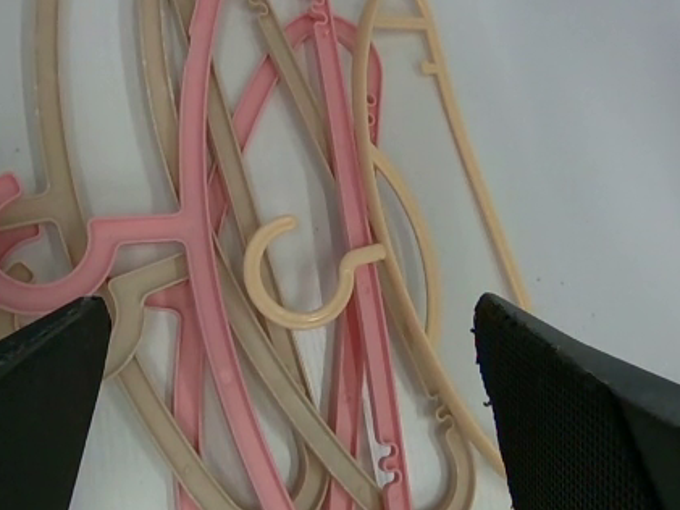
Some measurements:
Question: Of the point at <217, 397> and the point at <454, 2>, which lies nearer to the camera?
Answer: the point at <217, 397>

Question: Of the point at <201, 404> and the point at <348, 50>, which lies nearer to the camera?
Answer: the point at <201, 404>

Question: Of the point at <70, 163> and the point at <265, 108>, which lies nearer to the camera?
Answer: the point at <70, 163>

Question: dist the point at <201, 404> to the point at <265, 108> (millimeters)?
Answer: 188 mm

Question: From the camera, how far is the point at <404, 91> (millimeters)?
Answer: 448 mm

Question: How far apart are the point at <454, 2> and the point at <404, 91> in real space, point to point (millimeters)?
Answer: 93 mm

